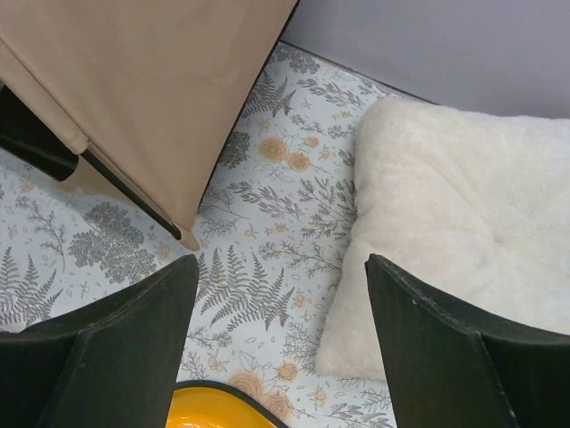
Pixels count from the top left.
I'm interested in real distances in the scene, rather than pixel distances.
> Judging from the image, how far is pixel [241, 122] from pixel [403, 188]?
26.1 cm
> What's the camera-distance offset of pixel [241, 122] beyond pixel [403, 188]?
13.9 cm
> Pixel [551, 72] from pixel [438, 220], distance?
25.5 cm
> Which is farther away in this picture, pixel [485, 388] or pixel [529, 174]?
pixel [529, 174]
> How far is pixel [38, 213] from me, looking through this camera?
46.3 cm
